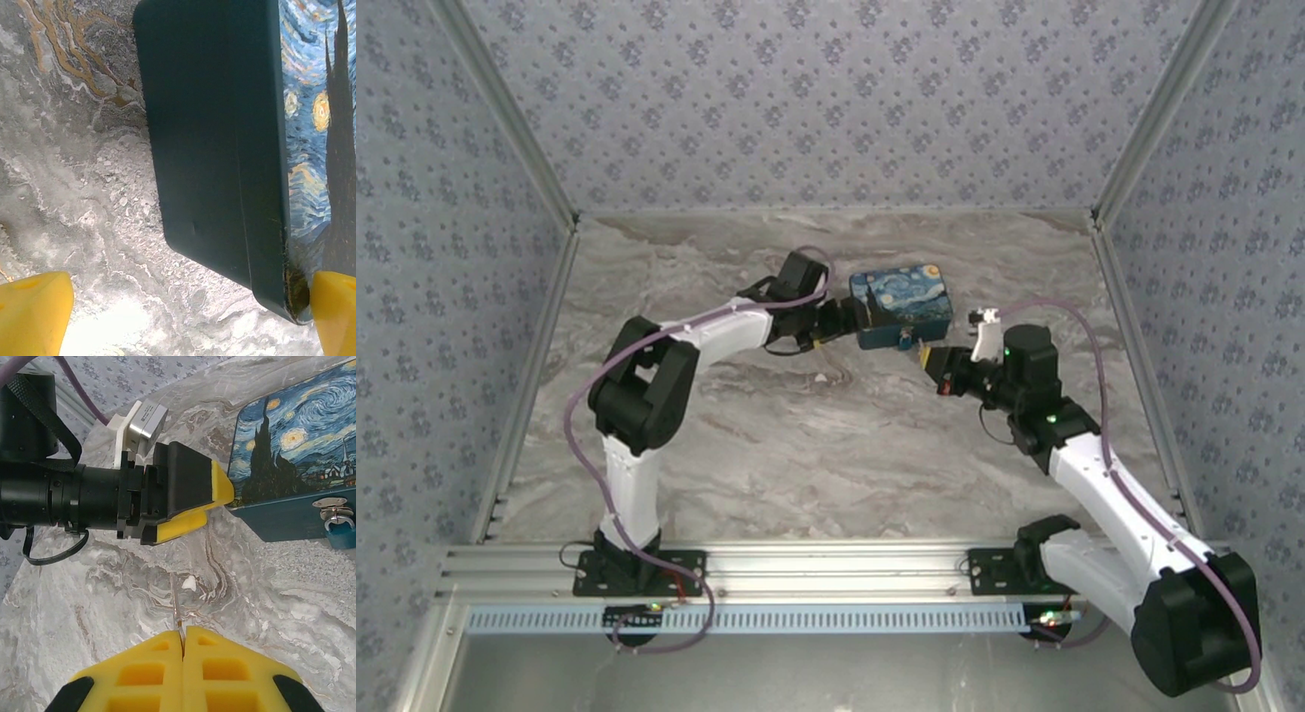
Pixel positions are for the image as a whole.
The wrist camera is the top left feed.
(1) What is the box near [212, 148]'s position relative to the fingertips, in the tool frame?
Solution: To get to the box near [212, 148]: 0.7 cm to the right, 3.8 cm up and 2.5 cm forward.
